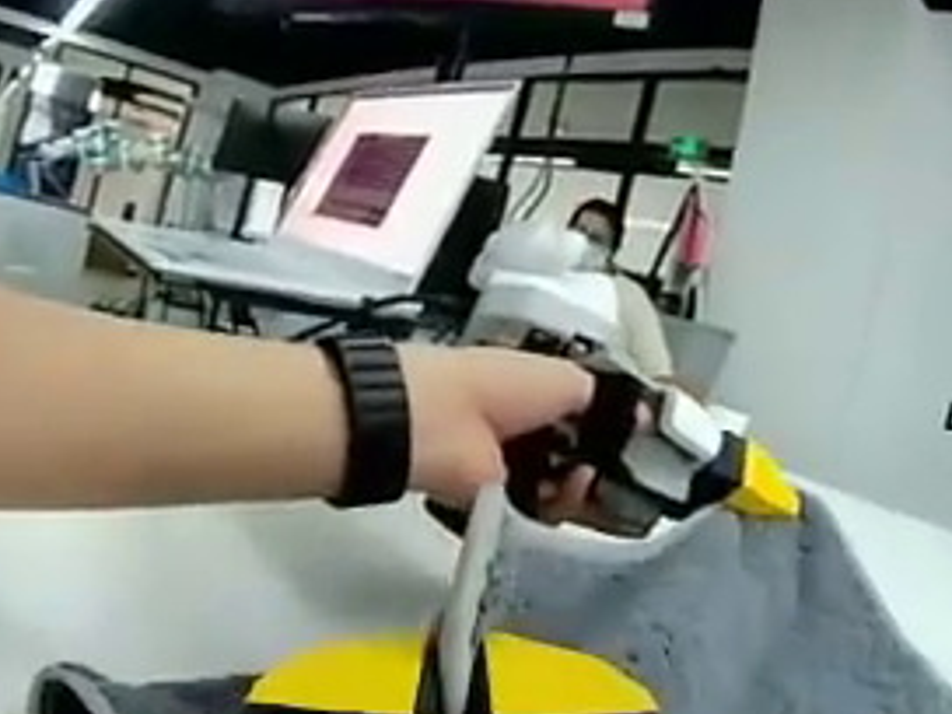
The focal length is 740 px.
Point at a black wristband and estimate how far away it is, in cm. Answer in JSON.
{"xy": [379, 435], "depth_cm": 24.5}
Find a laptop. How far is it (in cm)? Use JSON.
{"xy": [372, 208], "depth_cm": 79.1}
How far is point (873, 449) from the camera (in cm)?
236.0
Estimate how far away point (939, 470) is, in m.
2.16
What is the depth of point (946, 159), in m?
2.29
